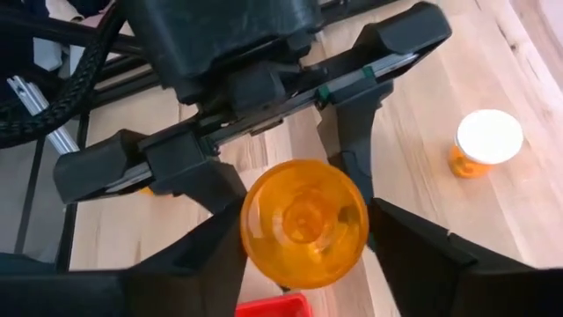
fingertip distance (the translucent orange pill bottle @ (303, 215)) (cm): 0.6
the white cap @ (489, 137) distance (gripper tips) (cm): 19.4
